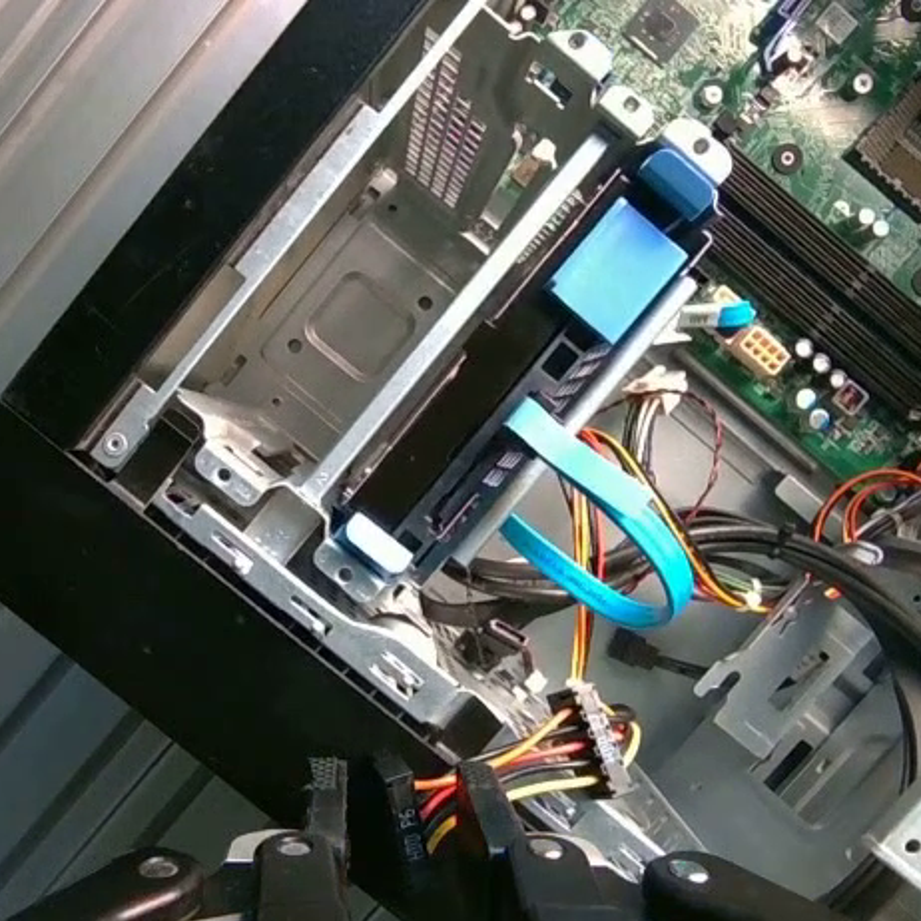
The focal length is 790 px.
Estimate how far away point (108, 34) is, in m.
0.334
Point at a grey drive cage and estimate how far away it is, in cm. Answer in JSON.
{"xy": [351, 302], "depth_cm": 33.5}
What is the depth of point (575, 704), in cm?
17.5
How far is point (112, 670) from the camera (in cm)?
17.1
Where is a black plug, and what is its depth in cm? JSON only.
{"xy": [399, 806], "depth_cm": 15.7}
